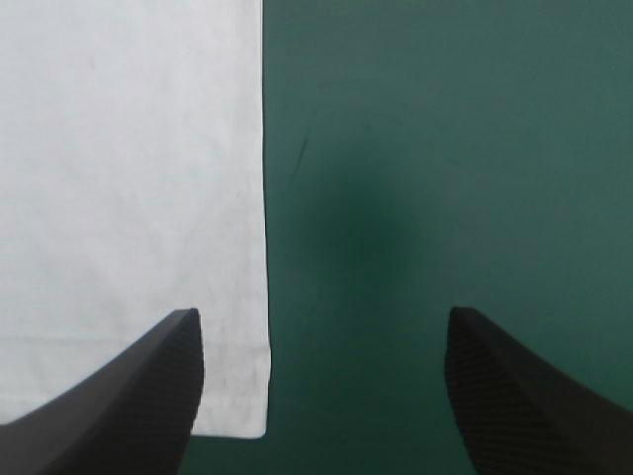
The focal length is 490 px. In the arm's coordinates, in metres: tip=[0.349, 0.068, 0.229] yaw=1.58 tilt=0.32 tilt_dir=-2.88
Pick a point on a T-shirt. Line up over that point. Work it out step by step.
T-shirt: at (129, 198)
Spot straight below the gripper: (338, 258)
Gap right in the picture: about -0.119 m
Gap up in the picture: about 0.030 m
Picture right, in the arm's axes = (cos(yaw), sin(yaw)) = (cos(1.58), sin(1.58)) = (-0.009, 1.000)
Picture up, in the arm's axes = (-sin(yaw), cos(yaw)) = (-1.000, -0.009)
Move = gap right * picture right + gap up * picture up = -0.119 * (-0.009, 1.000) + 0.030 * (-1.000, -0.009) = (-0.029, -0.119) m
New position = tip + move = (0.349, 0.068) + (-0.029, -0.119) = (0.320, -0.051) m
Length of the move = sqrt((-0.029)^2 + (-0.119)^2) = 0.122 m
Lined up before the move (within 0.02 m)? 0.122 >= 0.02, so no
